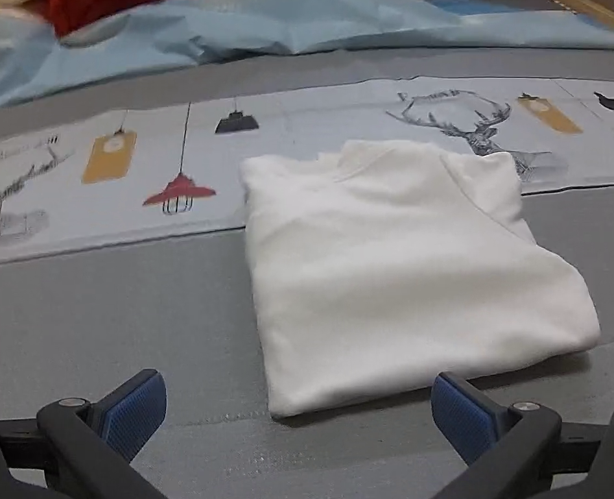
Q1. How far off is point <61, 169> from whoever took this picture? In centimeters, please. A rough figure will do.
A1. ~56 centimeters

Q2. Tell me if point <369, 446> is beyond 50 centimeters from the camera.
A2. no

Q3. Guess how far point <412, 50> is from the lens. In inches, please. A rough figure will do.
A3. ~32 inches

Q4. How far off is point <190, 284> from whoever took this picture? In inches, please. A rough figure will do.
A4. ~16 inches

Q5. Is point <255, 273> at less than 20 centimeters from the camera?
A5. no

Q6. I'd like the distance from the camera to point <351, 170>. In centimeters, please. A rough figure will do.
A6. ~46 centimeters

